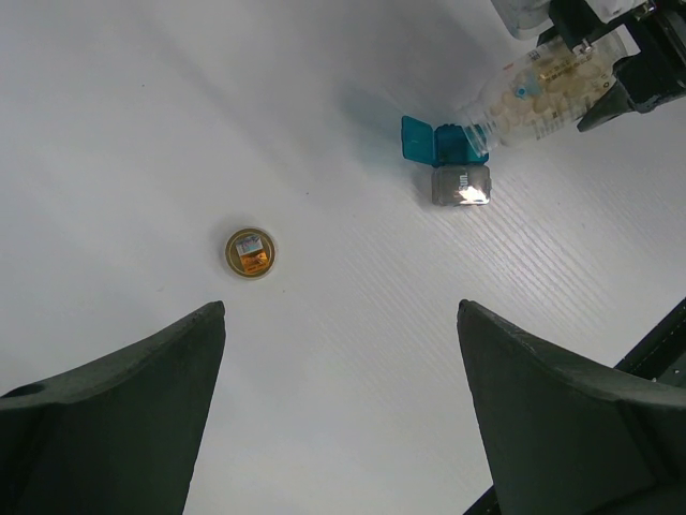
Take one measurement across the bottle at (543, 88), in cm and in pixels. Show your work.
Real size ≈ 4.7 cm
Opposite edges: (524, 56), (565, 124)
Size in the image = sqrt((565 - 524)^2 + (124 - 56)^2) = 79 px
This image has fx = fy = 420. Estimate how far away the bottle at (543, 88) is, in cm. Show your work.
Distance from the camera = focal length * real size / size in the image = 420 * 4.7 / 79 = 25.0 cm
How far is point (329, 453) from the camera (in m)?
0.324
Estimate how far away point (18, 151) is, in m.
0.307
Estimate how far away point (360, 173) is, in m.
0.320
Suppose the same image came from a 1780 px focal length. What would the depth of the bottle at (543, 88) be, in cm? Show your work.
Distance from the camera = focal length * real size / size in the image = 1780 * 4.7 / 79 = 105.9 cm
